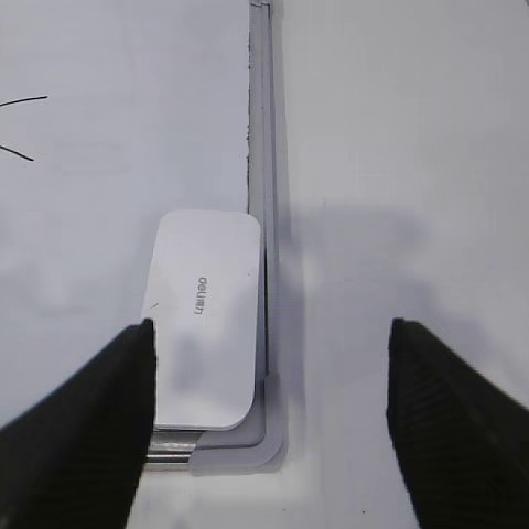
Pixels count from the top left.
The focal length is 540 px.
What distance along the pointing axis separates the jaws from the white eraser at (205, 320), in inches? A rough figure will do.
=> 6 inches from the fingertips.
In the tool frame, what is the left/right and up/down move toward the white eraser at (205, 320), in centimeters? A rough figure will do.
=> It's 3 centimeters left and 8 centimeters down.
